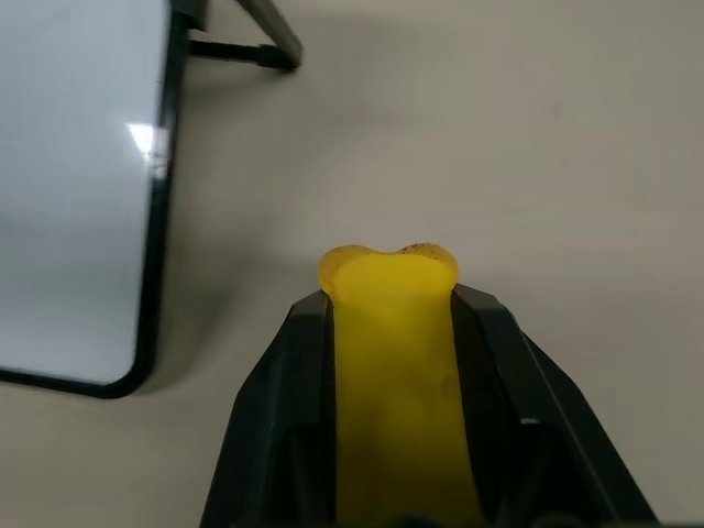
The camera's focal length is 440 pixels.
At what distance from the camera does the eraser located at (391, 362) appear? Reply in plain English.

It's 88 mm away.

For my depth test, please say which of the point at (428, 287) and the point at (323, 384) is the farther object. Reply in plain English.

The point at (428, 287) is farther.

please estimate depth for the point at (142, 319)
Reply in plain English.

Roughly 102 mm from the viewpoint.

